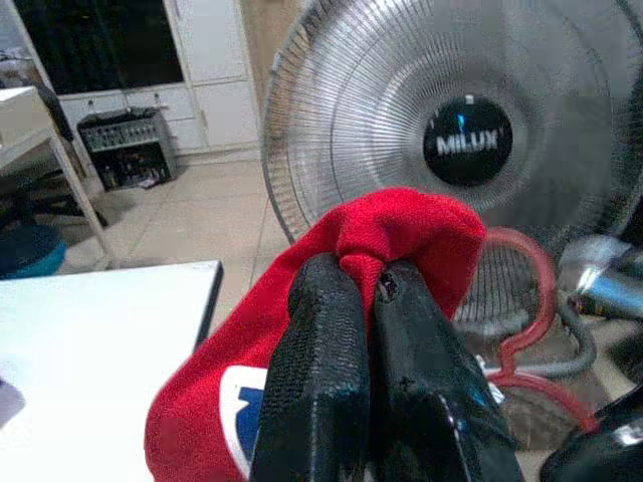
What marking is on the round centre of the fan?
The word MILUX in pale letters
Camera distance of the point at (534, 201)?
roughly 48.9 cm
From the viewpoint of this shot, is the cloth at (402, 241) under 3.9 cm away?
no
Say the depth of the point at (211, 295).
roughly 37.2 cm
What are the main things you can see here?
A red cloth in a black gripper, a large fan, a white table, white cabinets, a small dark rack on the floor and a red tubular object.
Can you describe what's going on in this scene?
A black gripper is holding up a bunched red cloth in a room with a pale tiled floor. A big metal-grilled fan stands behind it on the right, with a white tabletop on the left. White cabinets and a small dark rack are in the background.
